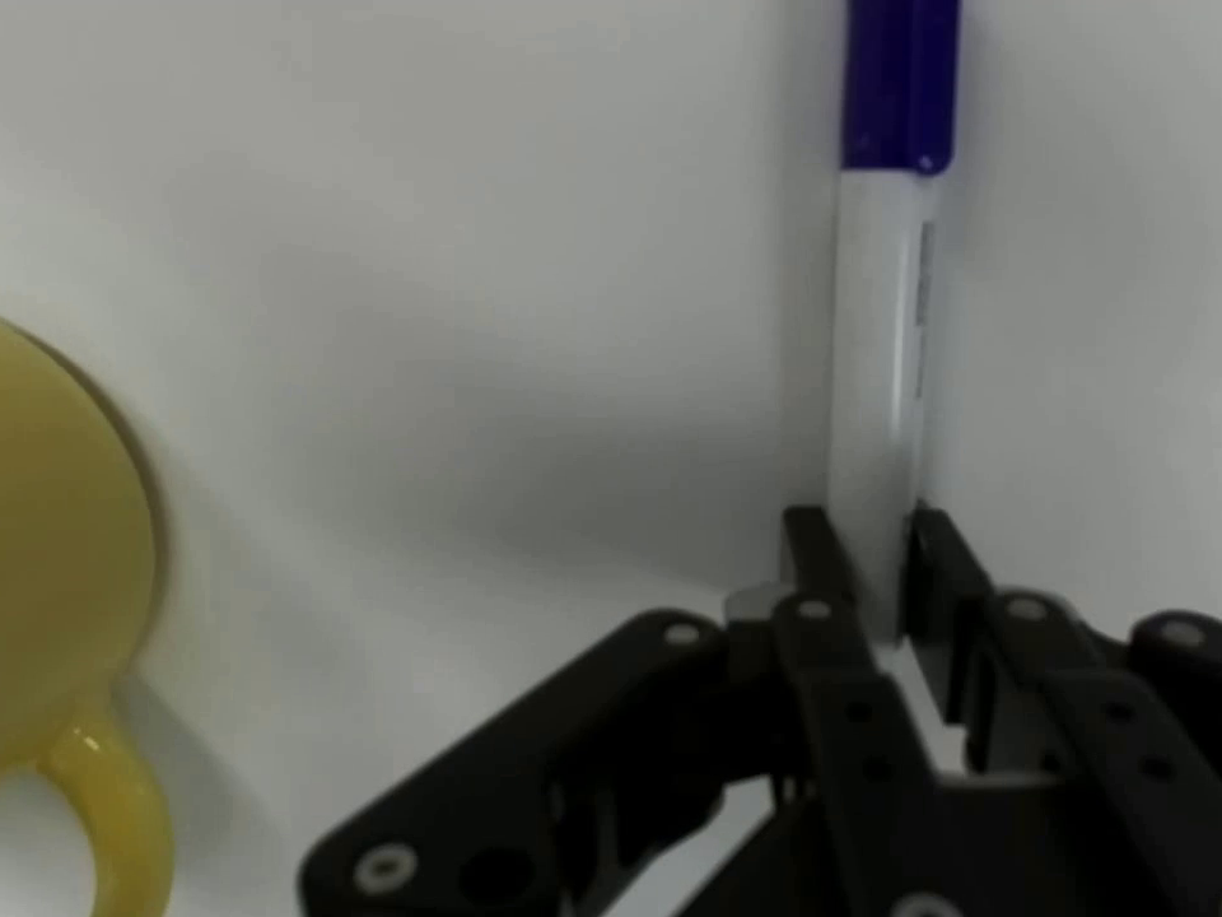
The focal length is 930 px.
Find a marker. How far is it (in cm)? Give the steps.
Pixel: (877, 220)
Endpoints: (833, 312), (928, 318)
Size in the image = sqrt((928 - 833)^2 + (318 - 312)^2) = 95 px
Physical size: about 1.5 cm
Distance from the camera = focal length * physical size / size in the image = 930 * 1.5 / 95 = 14.7 cm
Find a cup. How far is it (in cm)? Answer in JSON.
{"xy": [17, 504], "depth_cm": 13.9}
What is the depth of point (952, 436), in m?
0.17
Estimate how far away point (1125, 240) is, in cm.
15.7
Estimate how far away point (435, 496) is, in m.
0.17
